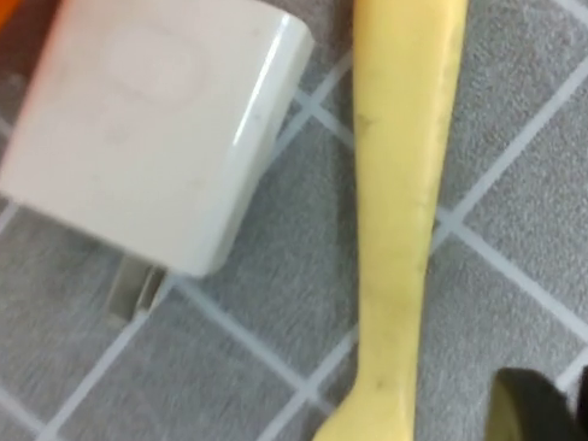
For the spot at pixel (140, 201) versus the spot at pixel (478, 365), closer to the camera is the spot at pixel (140, 201).
For the charger block seen at (152, 109) versus the spot at pixel (286, 415), closer to the camera is the charger block seen at (152, 109).
For the spot at pixel (271, 107) versus the spot at pixel (247, 357), closer to the camera is the spot at pixel (271, 107).
